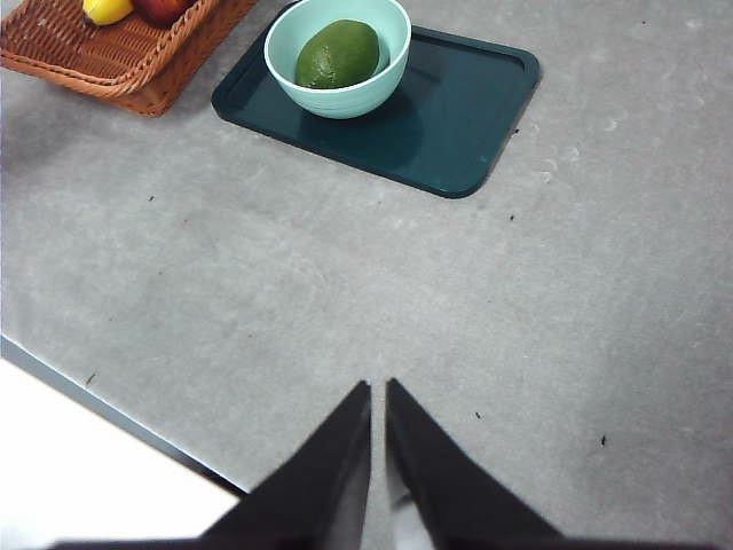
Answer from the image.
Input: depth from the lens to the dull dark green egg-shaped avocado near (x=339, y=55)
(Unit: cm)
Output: Approx. 41.8cm.
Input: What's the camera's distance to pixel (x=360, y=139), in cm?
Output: Approx. 44.0cm.
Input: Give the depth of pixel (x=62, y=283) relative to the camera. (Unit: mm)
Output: Approx. 412mm.
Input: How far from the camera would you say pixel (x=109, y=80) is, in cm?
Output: Approx. 42.2cm.
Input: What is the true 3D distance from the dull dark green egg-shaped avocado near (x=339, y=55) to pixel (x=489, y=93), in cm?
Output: Approx. 13.1cm.
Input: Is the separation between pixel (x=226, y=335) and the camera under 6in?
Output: No.
